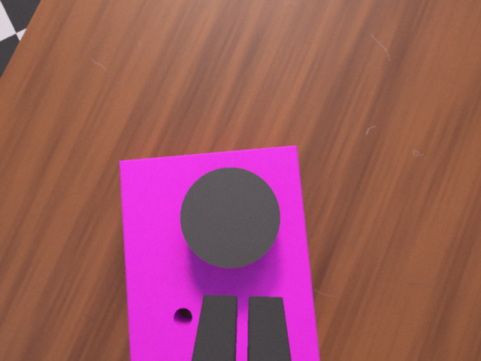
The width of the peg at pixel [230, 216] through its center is 3 cm.
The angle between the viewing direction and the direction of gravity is 6 deg.
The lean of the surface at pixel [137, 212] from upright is 90 deg.
